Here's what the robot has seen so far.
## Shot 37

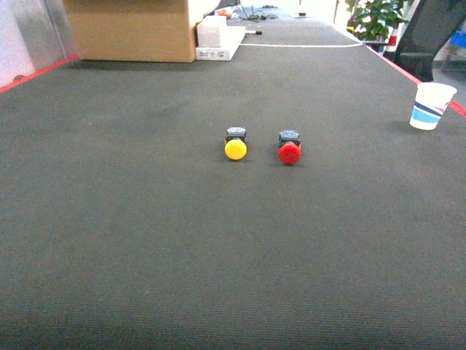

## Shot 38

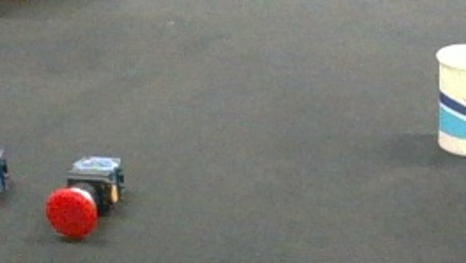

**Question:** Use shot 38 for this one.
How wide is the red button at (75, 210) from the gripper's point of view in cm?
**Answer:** 3.8

